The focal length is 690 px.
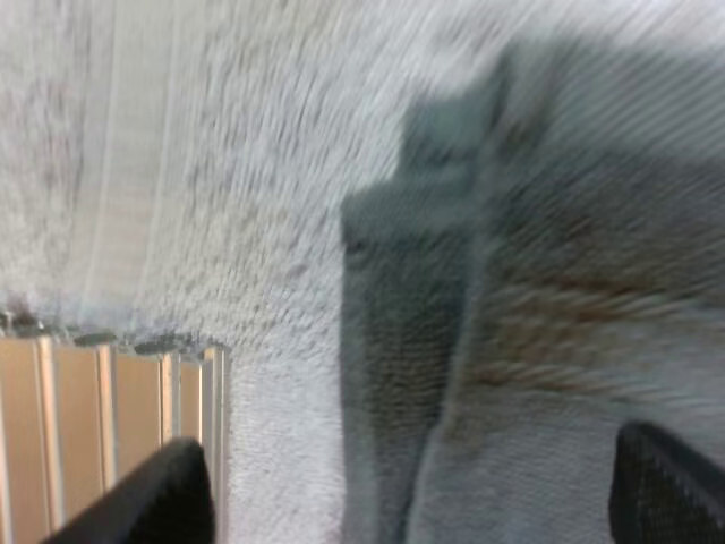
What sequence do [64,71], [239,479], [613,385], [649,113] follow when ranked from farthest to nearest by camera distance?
[239,479] → [64,71] → [613,385] → [649,113]

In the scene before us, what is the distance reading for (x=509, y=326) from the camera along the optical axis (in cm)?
15.3

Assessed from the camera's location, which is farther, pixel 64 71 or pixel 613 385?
pixel 64 71

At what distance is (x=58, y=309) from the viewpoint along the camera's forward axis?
203 millimetres

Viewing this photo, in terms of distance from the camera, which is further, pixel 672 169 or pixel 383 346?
pixel 383 346

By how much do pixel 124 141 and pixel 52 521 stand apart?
0.399 feet

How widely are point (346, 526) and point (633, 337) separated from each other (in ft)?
0.33

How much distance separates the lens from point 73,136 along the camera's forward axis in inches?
7.42

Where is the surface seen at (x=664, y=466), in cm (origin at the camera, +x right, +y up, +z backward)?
(3.4, -2.2, -8.3)

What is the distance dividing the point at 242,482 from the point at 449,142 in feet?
0.40

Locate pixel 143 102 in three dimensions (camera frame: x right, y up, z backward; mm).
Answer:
(-61, 48, -181)

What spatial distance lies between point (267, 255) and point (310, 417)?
1.92 inches

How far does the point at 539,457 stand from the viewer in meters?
0.17

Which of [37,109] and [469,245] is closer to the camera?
[469,245]

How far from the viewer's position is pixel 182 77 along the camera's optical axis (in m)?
0.18

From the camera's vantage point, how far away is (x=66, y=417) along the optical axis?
0.681ft

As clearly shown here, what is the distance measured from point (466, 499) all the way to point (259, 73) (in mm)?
118

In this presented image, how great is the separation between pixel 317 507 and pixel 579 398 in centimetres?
8.9

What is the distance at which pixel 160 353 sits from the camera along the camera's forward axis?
0.654 feet

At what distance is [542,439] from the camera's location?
163 millimetres

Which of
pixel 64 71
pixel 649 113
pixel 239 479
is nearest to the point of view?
pixel 649 113

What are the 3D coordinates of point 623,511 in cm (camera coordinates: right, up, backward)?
(3.4, -3.1, -9.6)

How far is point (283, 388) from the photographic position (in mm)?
198
